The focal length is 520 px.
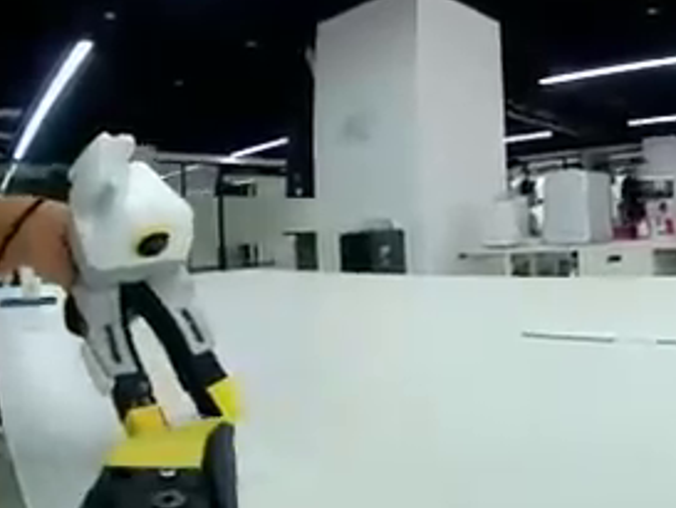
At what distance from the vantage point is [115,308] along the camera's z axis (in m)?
0.314

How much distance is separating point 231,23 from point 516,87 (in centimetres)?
284.6

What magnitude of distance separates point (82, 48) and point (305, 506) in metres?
4.956

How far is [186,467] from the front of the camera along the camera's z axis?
0.336 ft

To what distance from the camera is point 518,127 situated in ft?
16.558

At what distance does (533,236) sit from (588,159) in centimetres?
255.1

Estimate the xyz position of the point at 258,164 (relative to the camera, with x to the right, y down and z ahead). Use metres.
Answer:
(-1.002, -1.055, 6.350)

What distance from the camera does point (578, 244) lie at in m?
2.528

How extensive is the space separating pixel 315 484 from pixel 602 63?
513.5cm

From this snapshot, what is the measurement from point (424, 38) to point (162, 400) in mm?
3342

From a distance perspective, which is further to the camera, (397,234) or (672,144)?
(672,144)

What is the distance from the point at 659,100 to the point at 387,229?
138.08 inches

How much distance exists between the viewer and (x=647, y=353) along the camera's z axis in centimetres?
47.1

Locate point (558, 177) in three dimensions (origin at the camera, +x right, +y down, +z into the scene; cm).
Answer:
(118.1, -41.4, 262.4)

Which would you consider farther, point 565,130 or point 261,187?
point 261,187

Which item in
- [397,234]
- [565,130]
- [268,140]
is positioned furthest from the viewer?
[268,140]

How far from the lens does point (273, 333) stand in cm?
79.8

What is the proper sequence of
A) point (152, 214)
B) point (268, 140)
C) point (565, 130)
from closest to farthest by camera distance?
point (152, 214)
point (565, 130)
point (268, 140)

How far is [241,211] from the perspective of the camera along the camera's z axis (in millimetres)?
6539

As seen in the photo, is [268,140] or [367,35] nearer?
[367,35]

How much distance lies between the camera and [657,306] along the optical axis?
2.330ft

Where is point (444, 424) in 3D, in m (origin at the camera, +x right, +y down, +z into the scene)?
(0.073, 0.127, 0.370)

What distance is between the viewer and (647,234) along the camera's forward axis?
8.803ft
